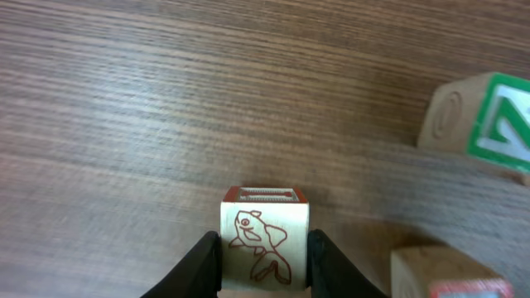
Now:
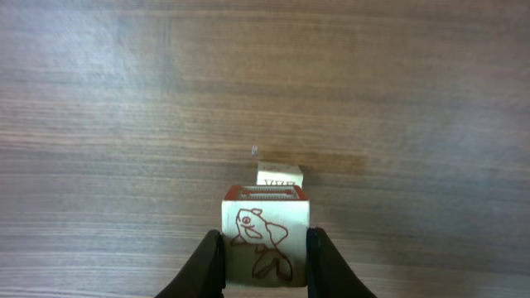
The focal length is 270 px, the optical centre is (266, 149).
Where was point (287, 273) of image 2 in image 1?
moved
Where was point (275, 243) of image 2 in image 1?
moved
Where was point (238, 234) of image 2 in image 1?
moved
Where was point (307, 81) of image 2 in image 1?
out of view
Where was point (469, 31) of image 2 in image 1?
out of view
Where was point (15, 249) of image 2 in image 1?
out of view
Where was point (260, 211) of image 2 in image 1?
moved
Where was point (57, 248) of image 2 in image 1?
out of view
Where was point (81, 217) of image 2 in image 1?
out of view
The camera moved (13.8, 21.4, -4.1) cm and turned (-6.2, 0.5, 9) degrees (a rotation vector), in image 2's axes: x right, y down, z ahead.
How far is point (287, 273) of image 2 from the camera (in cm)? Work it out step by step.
Same point in image 1: it moved, so can't triangulate
Estimated depth ≈ 9.1 cm
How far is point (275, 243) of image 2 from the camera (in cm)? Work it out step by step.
Same point in image 1: it moved, so can't triangulate
Estimated depth ≈ 9.1 cm
